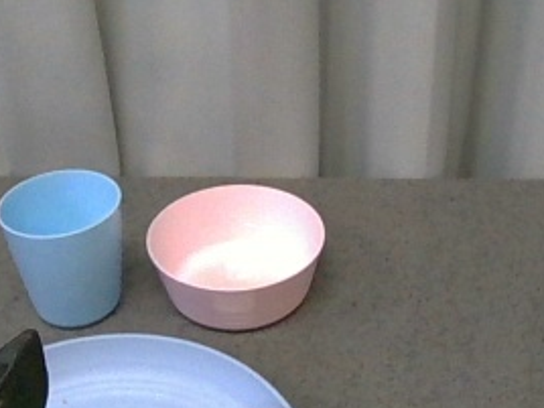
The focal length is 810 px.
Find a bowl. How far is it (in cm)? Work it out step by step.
Position in the image: (236, 250)
Edges: (151, 257), (317, 257)
Apparent span = 317 − 151 = 166 px
Real span ≈ 11.5 cm
Distance = focal length × real span ÷ apparent span = 810 × 11.5 ÷ 166 = 56.1 cm
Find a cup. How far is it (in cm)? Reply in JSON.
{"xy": [59, 240], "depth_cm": 49.3}
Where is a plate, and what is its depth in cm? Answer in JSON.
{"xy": [141, 404], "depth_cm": 47.0}
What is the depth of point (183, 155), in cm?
70.9
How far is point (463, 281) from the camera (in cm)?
57.7
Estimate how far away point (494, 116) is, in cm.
70.5
